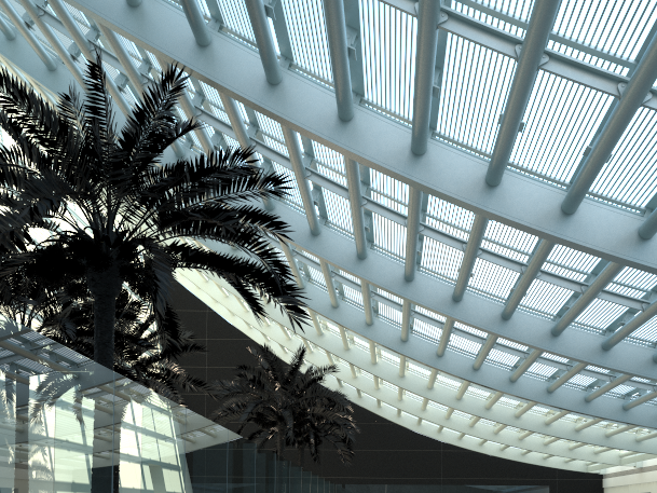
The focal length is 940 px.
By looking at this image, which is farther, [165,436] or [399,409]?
[399,409]

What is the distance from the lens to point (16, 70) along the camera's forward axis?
2333 centimetres

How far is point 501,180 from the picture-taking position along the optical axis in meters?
11.5

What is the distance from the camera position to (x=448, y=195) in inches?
455

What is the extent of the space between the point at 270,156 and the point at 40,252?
4.24m

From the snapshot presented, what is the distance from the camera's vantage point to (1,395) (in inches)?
234

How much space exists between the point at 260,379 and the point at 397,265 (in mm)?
12710

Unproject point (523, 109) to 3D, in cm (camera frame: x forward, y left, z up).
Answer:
(955, -189, 129)

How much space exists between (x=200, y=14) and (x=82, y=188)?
236 centimetres

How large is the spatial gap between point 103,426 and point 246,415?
68.7 feet

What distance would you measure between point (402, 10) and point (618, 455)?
28.6 metres

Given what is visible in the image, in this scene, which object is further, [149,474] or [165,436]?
[165,436]

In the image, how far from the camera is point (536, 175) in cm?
1167

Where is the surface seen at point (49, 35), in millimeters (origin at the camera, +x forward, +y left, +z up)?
(16532, 4399, 3210)

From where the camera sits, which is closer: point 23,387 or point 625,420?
point 23,387

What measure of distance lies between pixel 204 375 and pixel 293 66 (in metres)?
31.6

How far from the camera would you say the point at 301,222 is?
18.0 metres

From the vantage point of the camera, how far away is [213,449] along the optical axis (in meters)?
12.6

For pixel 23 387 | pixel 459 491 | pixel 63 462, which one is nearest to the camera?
pixel 23 387

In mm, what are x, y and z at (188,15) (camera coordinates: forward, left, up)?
(11575, 1540, 2481)

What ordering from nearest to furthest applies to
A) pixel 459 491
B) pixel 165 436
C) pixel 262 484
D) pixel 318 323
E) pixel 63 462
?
pixel 63 462 < pixel 165 436 < pixel 262 484 < pixel 318 323 < pixel 459 491

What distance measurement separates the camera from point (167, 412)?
1017 cm

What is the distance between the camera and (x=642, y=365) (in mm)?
16828
